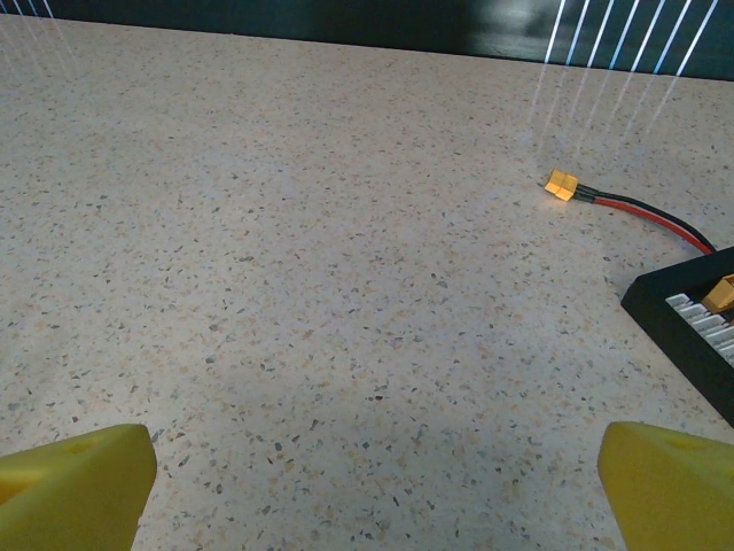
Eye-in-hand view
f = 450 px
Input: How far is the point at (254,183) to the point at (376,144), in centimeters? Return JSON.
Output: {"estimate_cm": 8.8}
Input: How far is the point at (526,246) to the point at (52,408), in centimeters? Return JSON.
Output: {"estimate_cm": 23.3}
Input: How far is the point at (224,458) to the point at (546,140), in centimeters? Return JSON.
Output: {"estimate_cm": 28.2}
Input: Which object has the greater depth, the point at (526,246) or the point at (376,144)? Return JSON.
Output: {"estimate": "point at (376,144)"}
